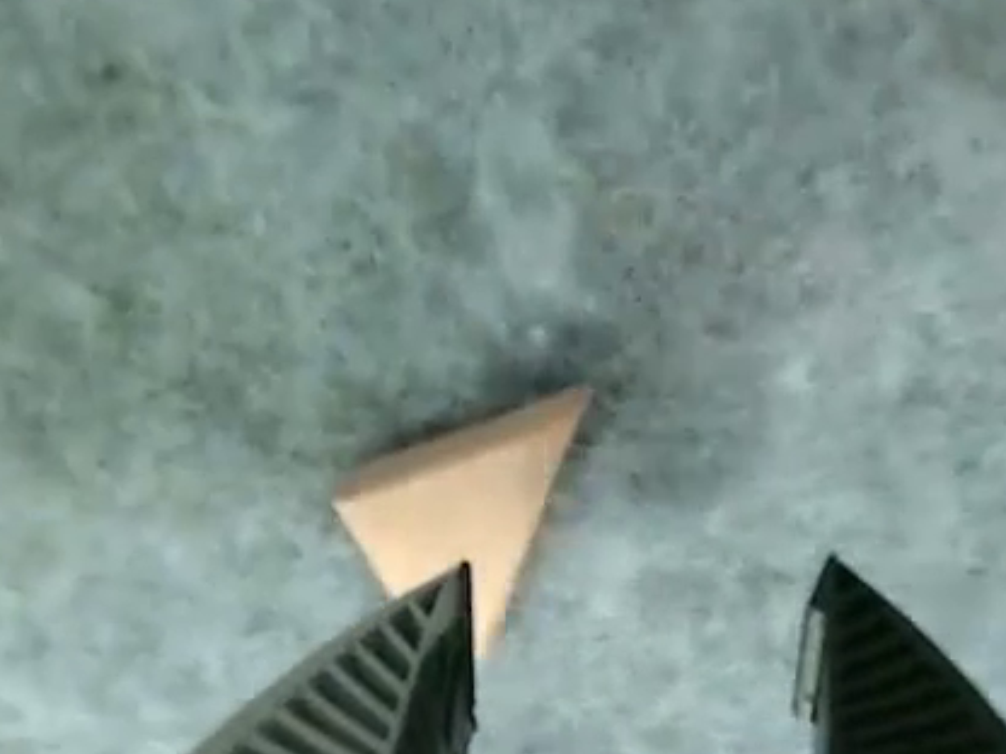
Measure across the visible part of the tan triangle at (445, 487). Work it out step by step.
True size ≈ 2.4 cm
Opposite edges: (373, 459), (540, 524)
Apparent size = √((540 - 373)² + (524 - 459)²) = 179 px
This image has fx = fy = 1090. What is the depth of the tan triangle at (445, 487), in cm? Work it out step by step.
Distance = focal length · true size / apparent size = 1090 · 2.4 / 179 = 14.6 cm
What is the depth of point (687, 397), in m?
0.14
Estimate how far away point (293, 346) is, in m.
0.14
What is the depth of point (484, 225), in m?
0.14
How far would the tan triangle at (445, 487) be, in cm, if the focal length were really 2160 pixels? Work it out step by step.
Distance = focal length · true size / apparent size = 2160 · 2.4 / 179 = 29.0 cm
